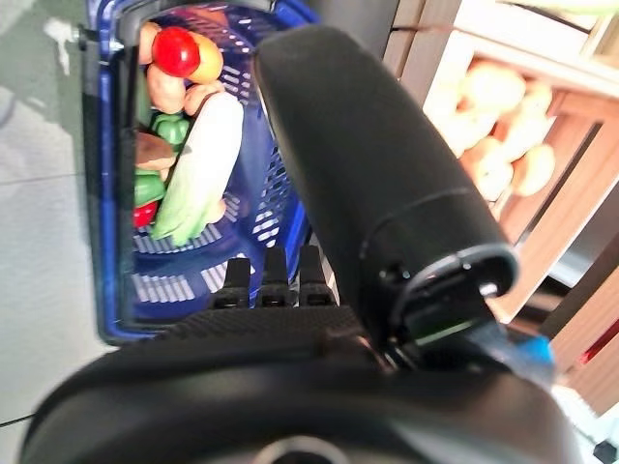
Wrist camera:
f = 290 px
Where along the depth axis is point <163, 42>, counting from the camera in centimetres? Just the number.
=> 40
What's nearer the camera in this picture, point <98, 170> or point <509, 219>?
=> point <98, 170>
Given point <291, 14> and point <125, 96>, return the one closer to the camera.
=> point <125, 96>
